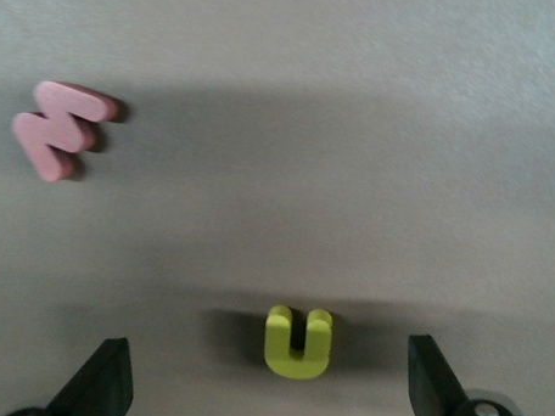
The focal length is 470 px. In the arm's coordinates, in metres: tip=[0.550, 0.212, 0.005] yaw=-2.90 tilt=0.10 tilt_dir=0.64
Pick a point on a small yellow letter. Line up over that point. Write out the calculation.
Small yellow letter: pixel (298, 365)
Spot straight below the gripper: (271, 340)
Error right in the image ≈ 0.009 m
Error up in the image ≈ -0.009 m
Image right, in the arm's axes = (cos(yaw), sin(yaw)) = (cos(-2.90), sin(-2.90)) = (-0.971, -0.239)
Image up, in the arm's axes = (-sin(yaw), cos(yaw)) = (0.239, -0.971)
Move = error right * image right + error up * image up = 0.009 * (-0.971, -0.239) + (-0.009) * (0.239, -0.971) = (-0.011, 0.007) m
Target = tip + move = (0.550, 0.212) + (-0.011, 0.007) = (0.539, 0.219) m
Length of the move = sqrt((-0.011)^2 + 0.007^2) = 0.013 m
Lined up before the move (within 0.02 m)? 0.013 < 0.02, so yes
